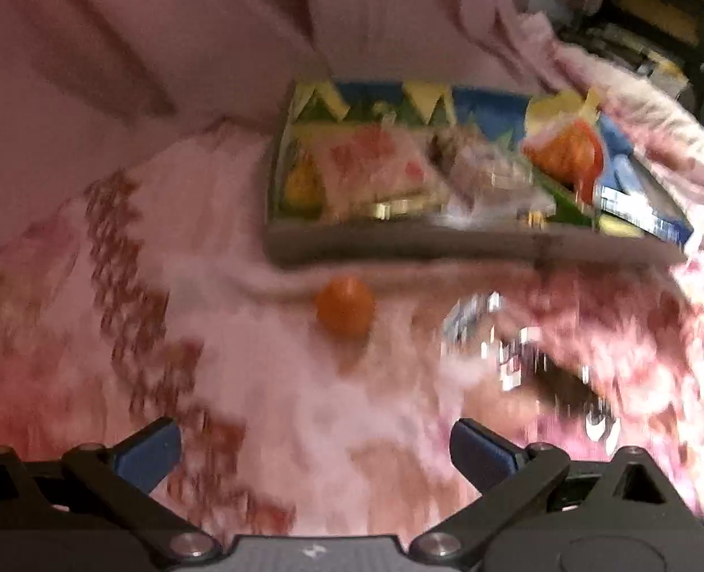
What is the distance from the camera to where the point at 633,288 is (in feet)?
0.909

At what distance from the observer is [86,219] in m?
0.283

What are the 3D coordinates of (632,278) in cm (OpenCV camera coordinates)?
(22.3, -1.0, 28.2)

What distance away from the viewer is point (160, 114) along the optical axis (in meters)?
0.401

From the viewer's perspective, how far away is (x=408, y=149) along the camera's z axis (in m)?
0.278

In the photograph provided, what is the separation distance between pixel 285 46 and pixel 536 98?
305mm

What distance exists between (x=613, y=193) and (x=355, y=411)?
258 mm

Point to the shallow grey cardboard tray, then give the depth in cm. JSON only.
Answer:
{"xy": [456, 249], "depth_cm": 26.3}

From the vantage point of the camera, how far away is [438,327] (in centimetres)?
24.4

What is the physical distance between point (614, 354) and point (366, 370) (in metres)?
0.172

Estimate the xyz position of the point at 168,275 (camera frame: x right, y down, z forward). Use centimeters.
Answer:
(-10.8, -0.7, 23.4)

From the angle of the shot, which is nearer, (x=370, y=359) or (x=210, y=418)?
(x=210, y=418)

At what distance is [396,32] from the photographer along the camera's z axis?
0.505m

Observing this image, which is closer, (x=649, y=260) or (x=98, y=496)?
(x=98, y=496)

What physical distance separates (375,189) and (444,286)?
0.074 m

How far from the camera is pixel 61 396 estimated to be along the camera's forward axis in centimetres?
18.7

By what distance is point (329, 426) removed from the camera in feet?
0.660

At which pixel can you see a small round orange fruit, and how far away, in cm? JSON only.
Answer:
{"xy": [346, 304], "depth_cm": 22.5}

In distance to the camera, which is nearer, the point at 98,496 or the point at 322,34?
the point at 98,496
